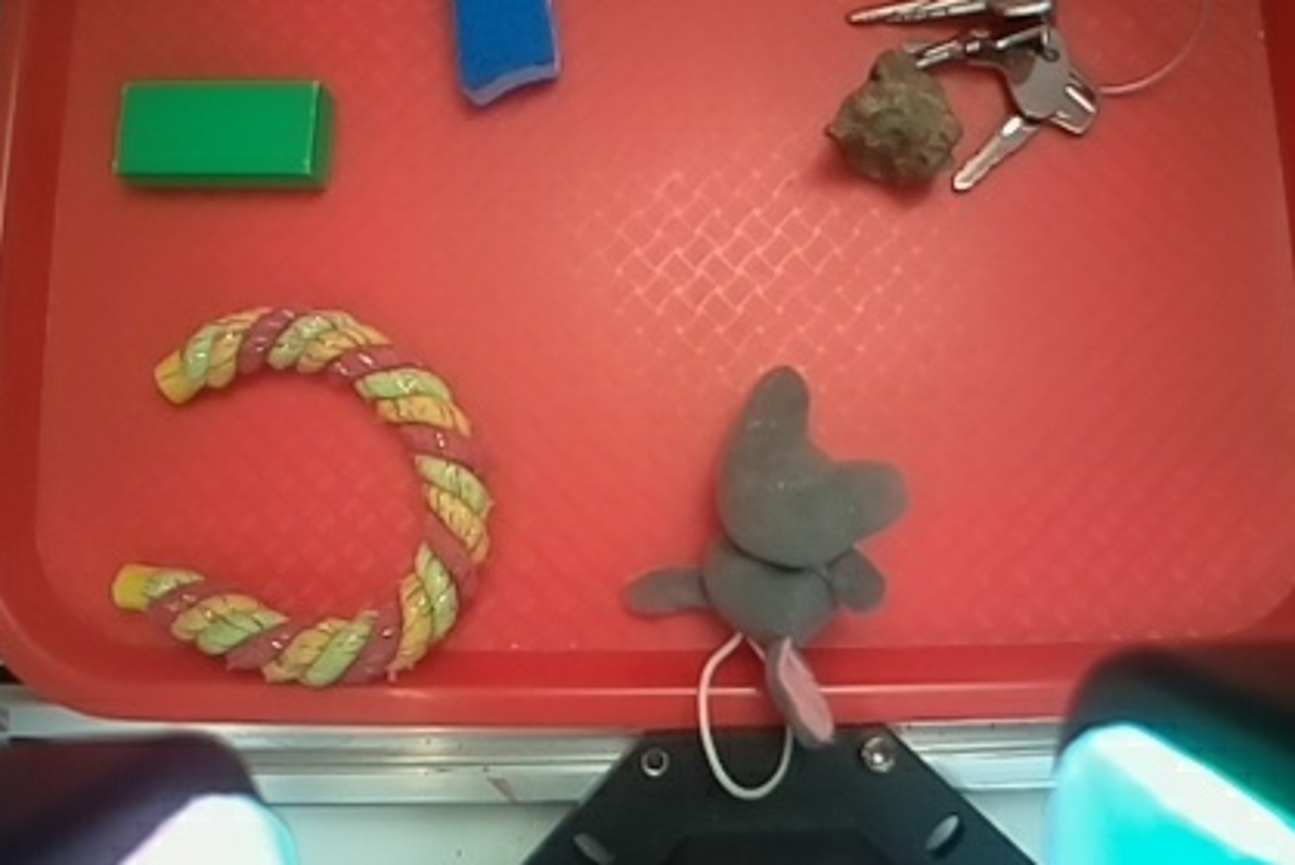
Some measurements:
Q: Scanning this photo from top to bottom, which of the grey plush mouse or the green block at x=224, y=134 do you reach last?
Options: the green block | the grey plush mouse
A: the grey plush mouse
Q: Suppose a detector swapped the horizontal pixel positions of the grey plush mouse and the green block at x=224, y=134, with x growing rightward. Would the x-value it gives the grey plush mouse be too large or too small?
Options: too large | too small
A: too small
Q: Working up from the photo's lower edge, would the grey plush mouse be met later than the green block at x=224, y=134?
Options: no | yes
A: no
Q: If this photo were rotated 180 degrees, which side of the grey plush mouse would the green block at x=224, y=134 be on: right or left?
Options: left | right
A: right
